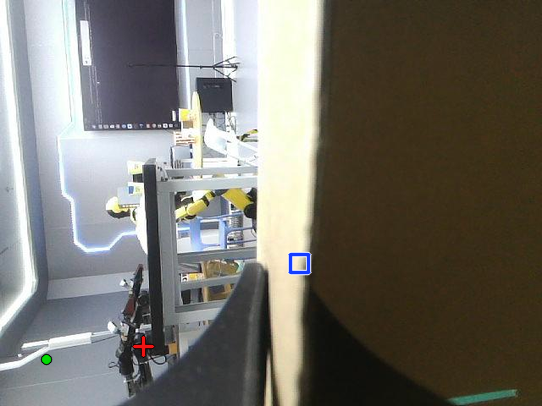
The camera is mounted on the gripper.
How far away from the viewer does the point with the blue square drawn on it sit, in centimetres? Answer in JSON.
{"estimate_cm": 10}
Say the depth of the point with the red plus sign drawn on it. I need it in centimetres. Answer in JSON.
{"estimate_cm": 182}
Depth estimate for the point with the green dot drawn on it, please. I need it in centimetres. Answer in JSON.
{"estimate_cm": 409}
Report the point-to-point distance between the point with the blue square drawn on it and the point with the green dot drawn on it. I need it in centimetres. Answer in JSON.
{"estimate_cm": 484}
